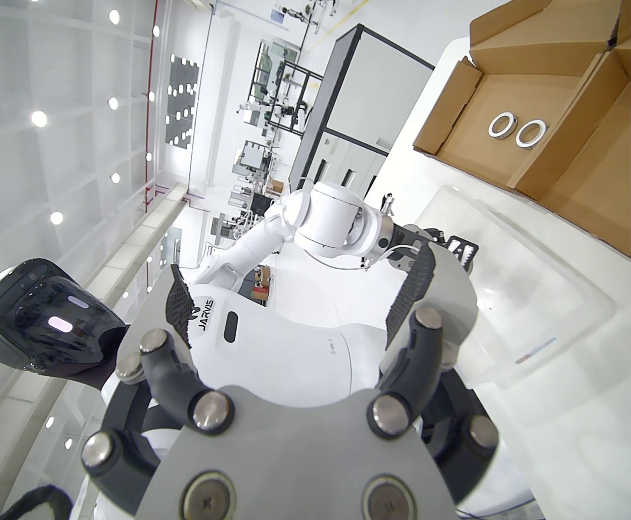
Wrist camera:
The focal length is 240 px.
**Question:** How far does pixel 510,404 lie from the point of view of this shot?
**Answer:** about 33 centimeters

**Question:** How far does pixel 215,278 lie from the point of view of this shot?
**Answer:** about 57 centimeters

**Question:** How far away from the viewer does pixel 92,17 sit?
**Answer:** about 301 centimeters

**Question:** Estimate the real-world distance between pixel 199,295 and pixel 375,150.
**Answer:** about 92 centimeters

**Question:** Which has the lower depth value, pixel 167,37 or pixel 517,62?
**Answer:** pixel 517,62

